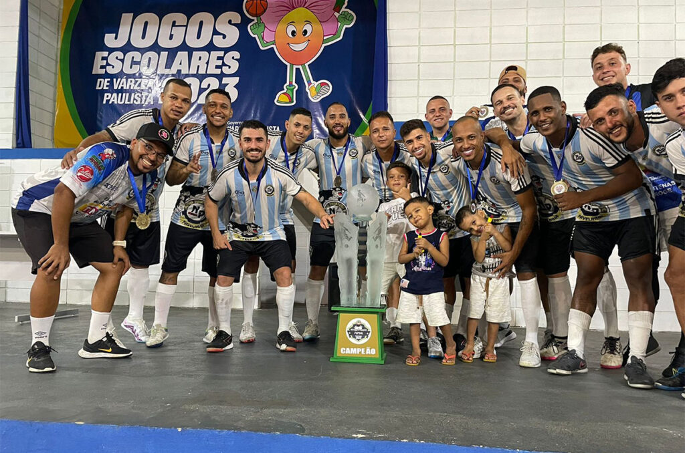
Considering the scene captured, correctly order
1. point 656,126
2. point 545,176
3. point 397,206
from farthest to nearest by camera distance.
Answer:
point 397,206, point 545,176, point 656,126

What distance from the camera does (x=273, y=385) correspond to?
7.71ft

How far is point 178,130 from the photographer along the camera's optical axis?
3.67 meters

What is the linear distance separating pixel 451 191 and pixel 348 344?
1.23 metres

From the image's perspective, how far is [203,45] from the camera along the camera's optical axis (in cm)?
664

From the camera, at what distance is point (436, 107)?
153 inches

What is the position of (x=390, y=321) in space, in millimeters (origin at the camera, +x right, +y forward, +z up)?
(380, 3979, -753)

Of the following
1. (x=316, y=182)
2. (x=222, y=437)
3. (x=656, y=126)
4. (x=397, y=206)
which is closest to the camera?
(x=222, y=437)

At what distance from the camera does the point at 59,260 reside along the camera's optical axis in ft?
8.30

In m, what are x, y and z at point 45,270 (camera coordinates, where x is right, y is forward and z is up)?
(-1.51, 2.54, -0.22)

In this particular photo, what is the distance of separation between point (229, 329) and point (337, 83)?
3957 mm

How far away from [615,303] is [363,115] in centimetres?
387

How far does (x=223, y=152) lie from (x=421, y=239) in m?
1.57

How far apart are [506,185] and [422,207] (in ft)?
1.77

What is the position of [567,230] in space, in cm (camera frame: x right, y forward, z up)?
(141, 312, -3)

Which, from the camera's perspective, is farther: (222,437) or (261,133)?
(261,133)

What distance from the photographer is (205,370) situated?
104 inches

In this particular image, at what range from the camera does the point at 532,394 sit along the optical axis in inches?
89.7

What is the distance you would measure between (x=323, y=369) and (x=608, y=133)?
1.90m

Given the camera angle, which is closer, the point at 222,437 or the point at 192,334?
the point at 222,437

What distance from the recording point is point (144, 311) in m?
5.30

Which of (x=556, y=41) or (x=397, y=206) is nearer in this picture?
(x=397, y=206)

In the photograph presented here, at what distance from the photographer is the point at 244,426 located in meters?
1.73
